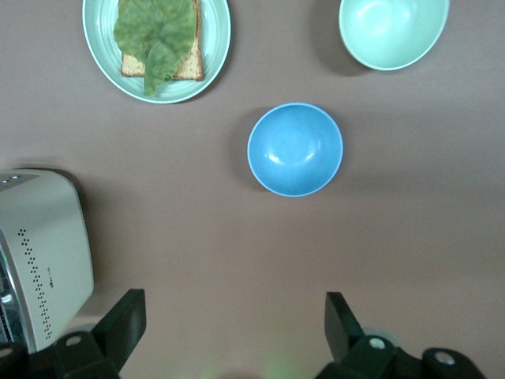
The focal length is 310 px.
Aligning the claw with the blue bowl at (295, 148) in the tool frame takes 2.9 inches to the right and 4.0 inches up.
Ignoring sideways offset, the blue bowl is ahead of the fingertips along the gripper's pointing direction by 12.7 inches.
